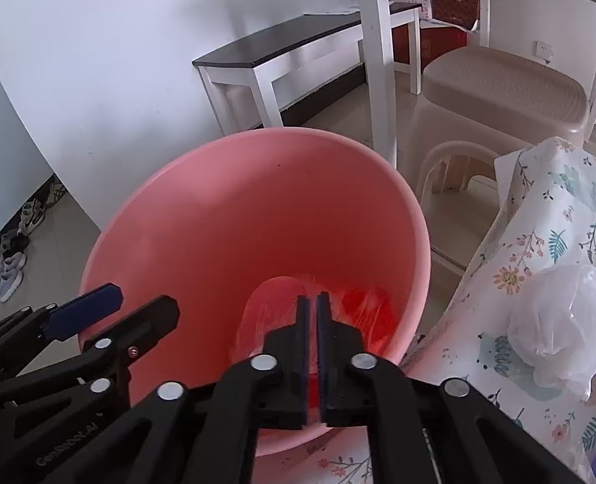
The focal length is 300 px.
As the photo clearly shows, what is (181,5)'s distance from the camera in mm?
618

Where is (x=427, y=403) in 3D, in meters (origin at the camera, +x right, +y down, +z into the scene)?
(0.035, 0.045, 0.069)

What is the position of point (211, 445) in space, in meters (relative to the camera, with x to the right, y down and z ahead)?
(-0.018, 0.043, 0.050)

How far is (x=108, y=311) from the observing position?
0.510 feet

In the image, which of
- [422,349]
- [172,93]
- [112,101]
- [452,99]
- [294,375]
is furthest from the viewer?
[172,93]

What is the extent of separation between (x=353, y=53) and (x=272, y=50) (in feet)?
2.746

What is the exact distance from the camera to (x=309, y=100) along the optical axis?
3.903ft

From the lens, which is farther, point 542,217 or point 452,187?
point 452,187

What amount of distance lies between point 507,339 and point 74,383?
196 millimetres

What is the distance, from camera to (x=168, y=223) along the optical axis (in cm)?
24.0

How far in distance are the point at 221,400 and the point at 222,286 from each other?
0.788ft

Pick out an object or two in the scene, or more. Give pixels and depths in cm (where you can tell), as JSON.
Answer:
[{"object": "crumpled white bag", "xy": [564, 323]}, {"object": "beige stool", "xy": [501, 98], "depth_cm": 29.2}, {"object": "floral cloth", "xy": [569, 245], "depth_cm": 14.5}, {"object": "red bag", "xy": [365, 308]}]

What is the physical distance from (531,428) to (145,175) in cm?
98.9

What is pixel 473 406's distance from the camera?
2.26 inches

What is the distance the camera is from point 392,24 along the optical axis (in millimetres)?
836

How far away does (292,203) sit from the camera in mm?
257

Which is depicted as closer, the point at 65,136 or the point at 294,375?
the point at 294,375

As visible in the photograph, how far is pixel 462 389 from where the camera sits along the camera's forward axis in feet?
0.210
